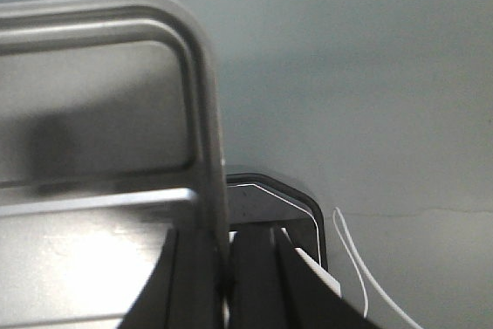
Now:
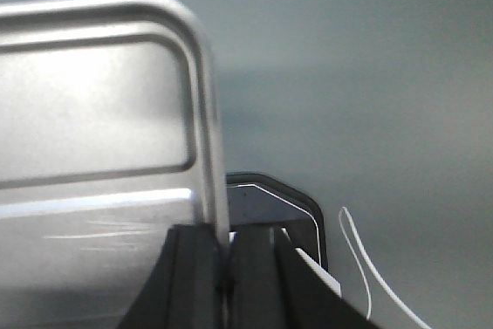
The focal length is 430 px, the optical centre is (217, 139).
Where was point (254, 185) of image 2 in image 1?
[254, 184]
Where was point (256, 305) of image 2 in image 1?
on the gripper
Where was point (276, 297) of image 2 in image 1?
on the gripper
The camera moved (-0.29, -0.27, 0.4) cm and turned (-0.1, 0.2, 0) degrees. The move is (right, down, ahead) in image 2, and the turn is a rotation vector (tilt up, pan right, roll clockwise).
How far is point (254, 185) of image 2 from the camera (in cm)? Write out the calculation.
In image 1: (254, 184)
Lens distortion: small
Corrected for the turn = (254, 184) rotated by (0.1, -0.2, 0) degrees = (252, 183)
Parallax in x = 252 - 254 = -2 px, too small to triangulate
Depth: about 87.8 cm
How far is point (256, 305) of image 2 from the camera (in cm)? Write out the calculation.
In image 1: it moves with the camera, so can't triangulate
Depth: about 8.8 cm
